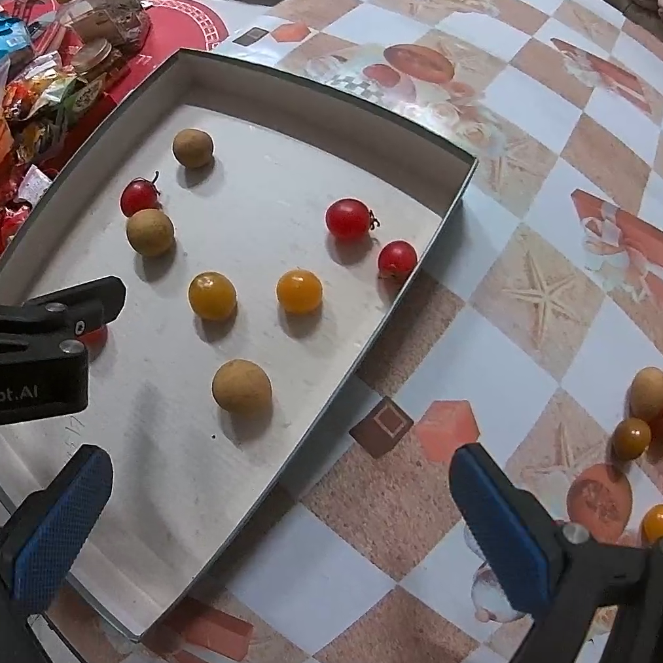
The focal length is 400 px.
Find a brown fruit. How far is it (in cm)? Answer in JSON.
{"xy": [240, 382], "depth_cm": 17.5}
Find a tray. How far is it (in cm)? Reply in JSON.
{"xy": [298, 145], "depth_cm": 22.2}
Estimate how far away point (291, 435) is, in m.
0.187
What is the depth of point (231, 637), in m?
0.170
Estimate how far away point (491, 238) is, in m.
0.191
